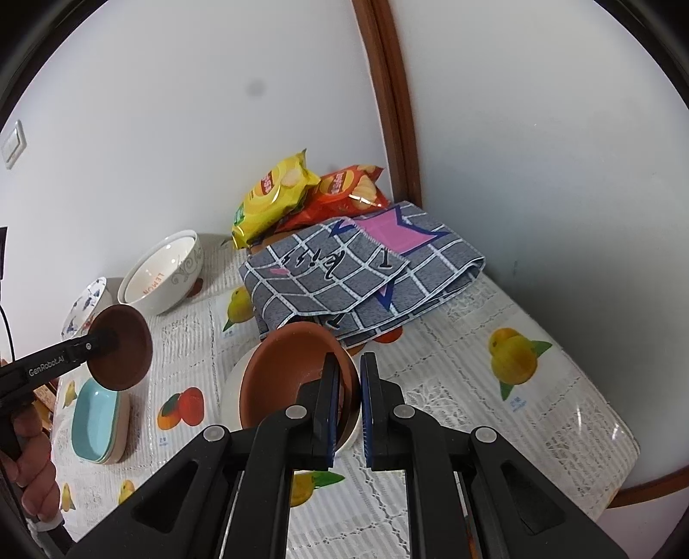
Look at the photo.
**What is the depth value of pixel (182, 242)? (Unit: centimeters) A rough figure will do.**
Approx. 44 cm.

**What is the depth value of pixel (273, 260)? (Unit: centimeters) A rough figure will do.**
Approx. 34 cm.

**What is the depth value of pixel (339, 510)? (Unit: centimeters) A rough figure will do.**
Approx. 16 cm.

